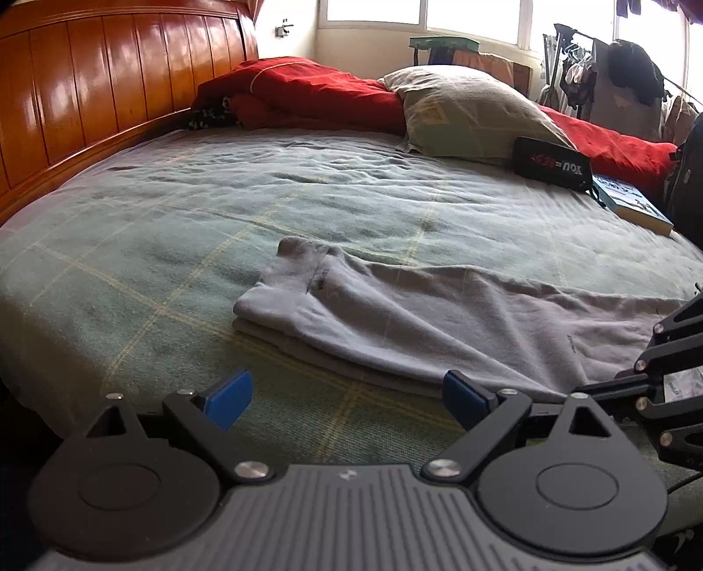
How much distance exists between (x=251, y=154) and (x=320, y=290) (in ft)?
1.491

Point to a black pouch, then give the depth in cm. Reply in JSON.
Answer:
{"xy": [553, 162], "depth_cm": 57.0}

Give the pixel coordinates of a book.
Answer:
(632,201)

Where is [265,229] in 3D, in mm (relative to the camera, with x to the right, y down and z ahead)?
(-83, -67, 315)

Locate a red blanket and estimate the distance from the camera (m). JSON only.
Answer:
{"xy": [315, 92], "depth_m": 0.744}

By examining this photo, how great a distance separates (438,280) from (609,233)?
401mm

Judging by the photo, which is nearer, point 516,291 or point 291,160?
point 516,291

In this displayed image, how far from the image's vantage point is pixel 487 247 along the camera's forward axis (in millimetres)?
322

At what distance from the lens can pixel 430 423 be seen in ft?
0.551

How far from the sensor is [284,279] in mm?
233

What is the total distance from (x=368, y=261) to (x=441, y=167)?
38.2cm

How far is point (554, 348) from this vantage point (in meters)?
0.201

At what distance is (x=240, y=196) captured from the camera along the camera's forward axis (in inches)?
14.94

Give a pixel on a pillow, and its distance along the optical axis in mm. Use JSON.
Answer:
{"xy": [471, 114], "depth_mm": 616}

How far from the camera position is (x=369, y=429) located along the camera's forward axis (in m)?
0.166

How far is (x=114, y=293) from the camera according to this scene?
0.231m

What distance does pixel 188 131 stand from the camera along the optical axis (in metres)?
0.848

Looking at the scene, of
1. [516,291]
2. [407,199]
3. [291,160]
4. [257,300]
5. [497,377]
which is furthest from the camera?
[291,160]

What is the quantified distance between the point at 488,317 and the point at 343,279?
11.0 cm

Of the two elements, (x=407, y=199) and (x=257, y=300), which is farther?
(x=407, y=199)

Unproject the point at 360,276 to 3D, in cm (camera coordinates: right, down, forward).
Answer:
(0.9, -1.6, 25.1)
